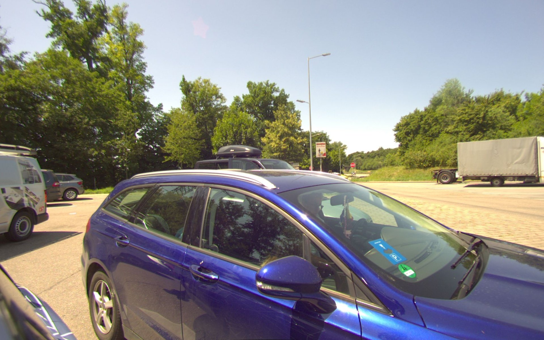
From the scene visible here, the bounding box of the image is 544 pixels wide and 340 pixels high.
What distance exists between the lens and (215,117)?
48.9 m

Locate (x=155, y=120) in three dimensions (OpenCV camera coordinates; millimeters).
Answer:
(-16973, -7088, 42707)

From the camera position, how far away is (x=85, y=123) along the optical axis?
25.1m

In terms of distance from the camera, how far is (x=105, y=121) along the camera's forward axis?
27749 millimetres

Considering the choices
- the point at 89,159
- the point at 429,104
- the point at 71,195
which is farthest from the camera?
the point at 429,104

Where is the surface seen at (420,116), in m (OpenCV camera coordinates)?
(25.35, -8.40, 46.84)

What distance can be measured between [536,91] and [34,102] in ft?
189

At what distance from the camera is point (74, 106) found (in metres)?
26.4

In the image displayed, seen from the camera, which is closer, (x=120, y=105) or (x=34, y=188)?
(x=34, y=188)

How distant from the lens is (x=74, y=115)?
1079 inches

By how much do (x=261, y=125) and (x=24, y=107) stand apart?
49.1 m

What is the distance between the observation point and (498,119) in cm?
3418

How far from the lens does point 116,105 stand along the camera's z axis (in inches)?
1185

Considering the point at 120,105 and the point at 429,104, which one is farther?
the point at 429,104

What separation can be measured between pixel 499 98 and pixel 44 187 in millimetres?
51370

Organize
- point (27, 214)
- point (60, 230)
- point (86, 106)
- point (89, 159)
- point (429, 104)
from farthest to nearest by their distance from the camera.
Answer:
point (429, 104) > point (89, 159) > point (86, 106) > point (60, 230) > point (27, 214)

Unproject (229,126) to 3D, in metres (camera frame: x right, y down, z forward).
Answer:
(-4.71, -5.11, 35.09)

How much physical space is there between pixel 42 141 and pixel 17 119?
3206 millimetres

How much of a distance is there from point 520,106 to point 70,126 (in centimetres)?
5389

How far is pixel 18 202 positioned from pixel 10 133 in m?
20.2

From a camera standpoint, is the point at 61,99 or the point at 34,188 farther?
the point at 61,99

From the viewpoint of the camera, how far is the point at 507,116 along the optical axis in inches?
1390

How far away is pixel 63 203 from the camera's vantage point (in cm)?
1489
